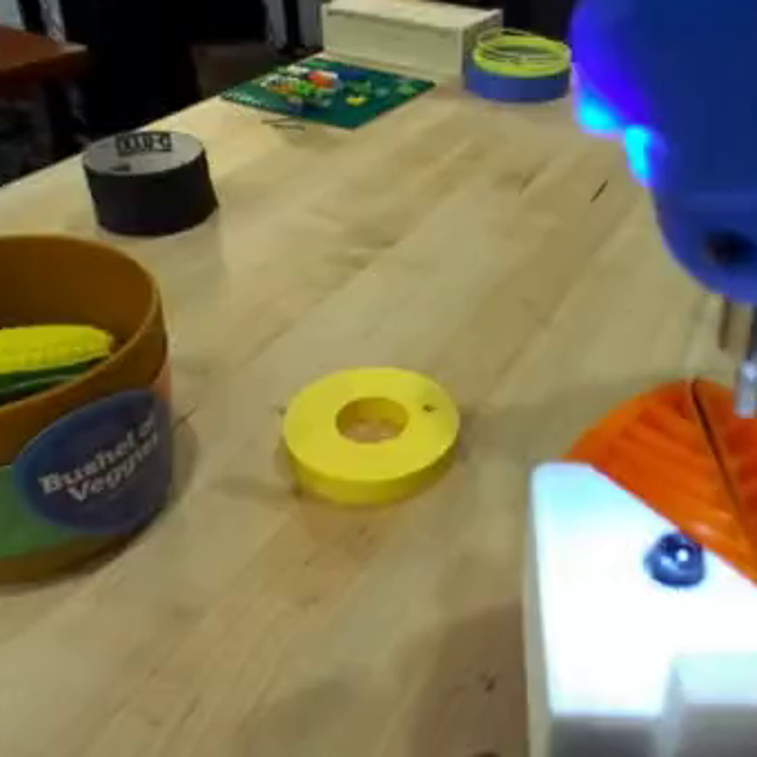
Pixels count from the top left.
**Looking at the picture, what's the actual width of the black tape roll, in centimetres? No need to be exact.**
8

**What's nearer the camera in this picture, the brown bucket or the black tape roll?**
brown bucket

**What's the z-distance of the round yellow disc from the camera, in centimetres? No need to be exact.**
42

